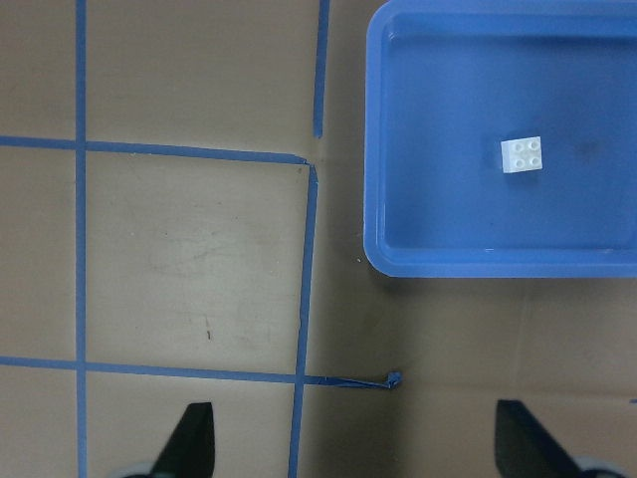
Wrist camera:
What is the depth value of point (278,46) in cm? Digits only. 46.0
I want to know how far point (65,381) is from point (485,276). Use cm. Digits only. 46.6
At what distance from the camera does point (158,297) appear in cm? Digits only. 49.7
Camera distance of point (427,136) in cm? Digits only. 47.2
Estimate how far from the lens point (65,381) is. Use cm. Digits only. 51.0
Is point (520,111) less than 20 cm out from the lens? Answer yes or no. No
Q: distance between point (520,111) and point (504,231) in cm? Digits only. 12.4
